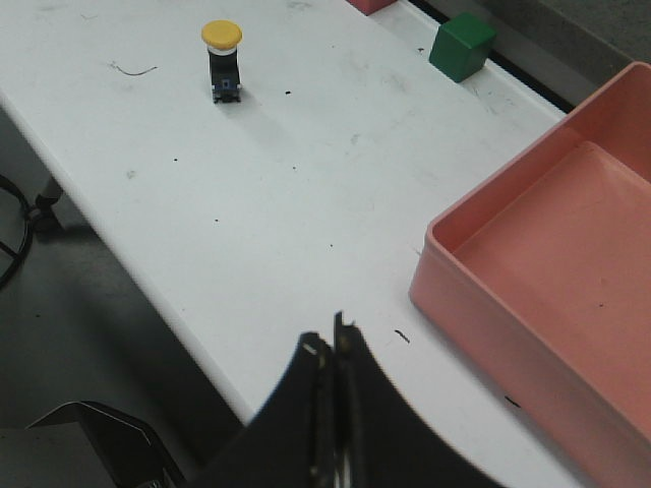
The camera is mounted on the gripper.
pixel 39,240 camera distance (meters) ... 1.286
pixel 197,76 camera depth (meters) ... 0.547
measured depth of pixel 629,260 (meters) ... 0.471
